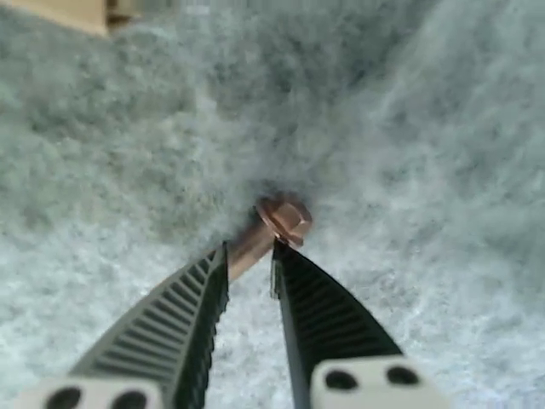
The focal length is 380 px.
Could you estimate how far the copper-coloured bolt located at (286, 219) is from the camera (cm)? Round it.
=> 13
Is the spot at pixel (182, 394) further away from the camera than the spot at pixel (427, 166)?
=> No
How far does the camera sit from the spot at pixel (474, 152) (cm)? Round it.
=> 14
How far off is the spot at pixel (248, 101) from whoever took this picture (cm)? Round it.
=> 12
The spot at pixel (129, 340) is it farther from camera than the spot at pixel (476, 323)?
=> No
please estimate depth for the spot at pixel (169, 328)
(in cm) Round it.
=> 9
